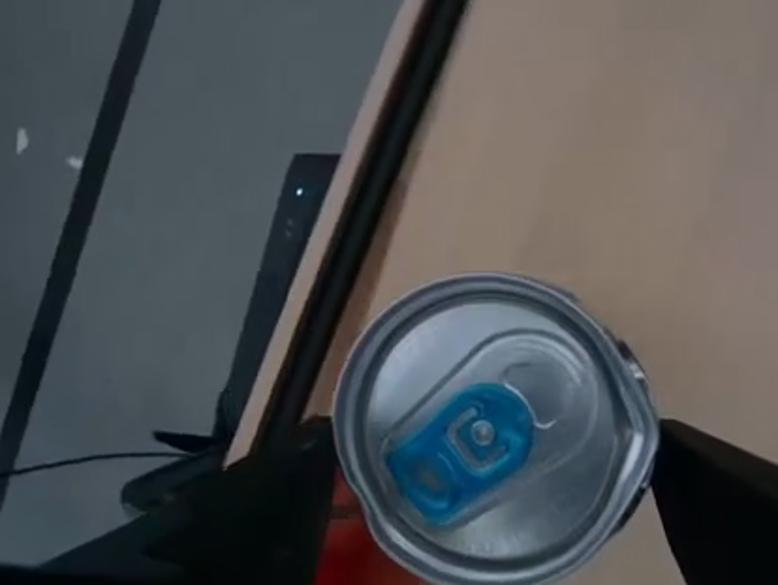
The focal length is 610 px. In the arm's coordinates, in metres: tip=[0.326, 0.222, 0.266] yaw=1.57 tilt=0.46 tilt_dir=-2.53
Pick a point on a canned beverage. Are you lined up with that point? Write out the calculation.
Canned beverage: pixel (491, 433)
Spot straight below the gripper: (498, 449)
Gap right in the picture: about 0.001 m
Gap up in the picture: about 0.003 m
Picture right, in the arm's axes = (cos(yaw), sin(yaw)) = (cos(1.57), sin(1.57)) = (0.001, 1.000)
Picture up, in the arm's axes = (-sin(yaw), cos(yaw)) = (-1.000, 0.001)
Move = gap right * picture right + gap up * picture up = 0.001 * (0.001, 1.000) + 0.003 * (-1.000, 0.001) = (-0.003, 0.001) m
New position = tip + move = (0.326, 0.222) + (-0.003, 0.001) = (0.323, 0.223) m
Distance to move = sqrt((-0.003)^2 + 0.001^2) = 0.003 m
Lined up (within 0.02 m)? 0.003 < 0.02, so yes
